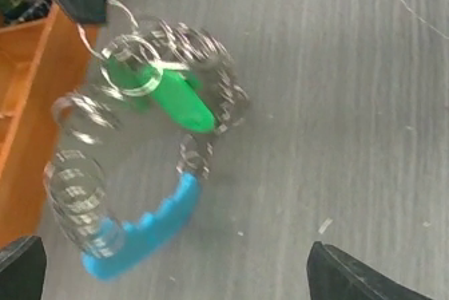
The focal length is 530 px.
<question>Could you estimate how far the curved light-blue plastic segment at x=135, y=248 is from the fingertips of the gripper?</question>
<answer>0.108 meters</answer>
